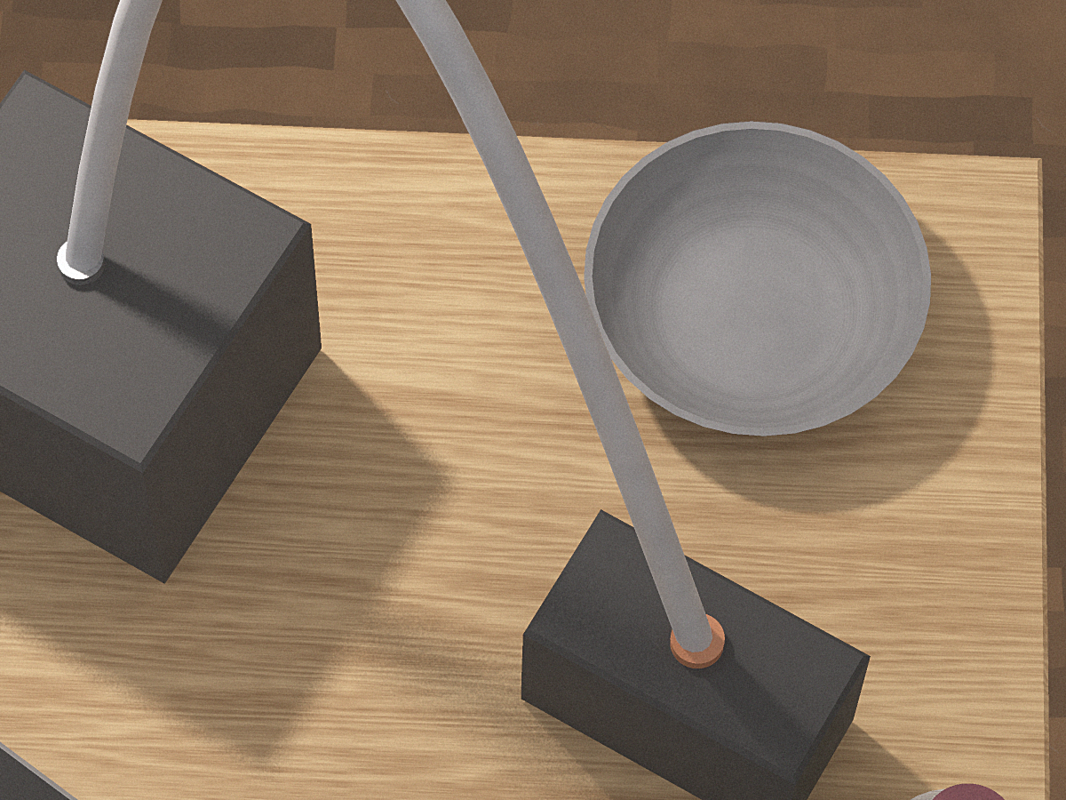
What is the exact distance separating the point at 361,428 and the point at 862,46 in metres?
0.95

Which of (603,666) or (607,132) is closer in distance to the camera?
(603,666)

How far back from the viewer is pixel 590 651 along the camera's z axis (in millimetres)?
1341

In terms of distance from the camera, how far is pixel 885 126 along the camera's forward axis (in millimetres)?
2315

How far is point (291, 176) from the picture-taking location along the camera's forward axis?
58.64 inches

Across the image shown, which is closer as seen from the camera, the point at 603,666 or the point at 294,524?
the point at 603,666

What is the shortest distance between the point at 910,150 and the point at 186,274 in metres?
1.02

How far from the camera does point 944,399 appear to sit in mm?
1457

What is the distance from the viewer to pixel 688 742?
1.35 metres

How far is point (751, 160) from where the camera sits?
1472 millimetres

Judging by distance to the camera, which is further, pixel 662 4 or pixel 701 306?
pixel 662 4

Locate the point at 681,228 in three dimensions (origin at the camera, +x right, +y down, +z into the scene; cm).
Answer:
(5.5, -6.4, 147.4)

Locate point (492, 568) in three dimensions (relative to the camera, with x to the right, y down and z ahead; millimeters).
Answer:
(-15, 61, 1427)

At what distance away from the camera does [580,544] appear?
1.36 meters

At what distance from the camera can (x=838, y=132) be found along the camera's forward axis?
7.588 ft

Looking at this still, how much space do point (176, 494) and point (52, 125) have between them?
0.14 metres

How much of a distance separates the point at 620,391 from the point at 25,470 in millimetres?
264
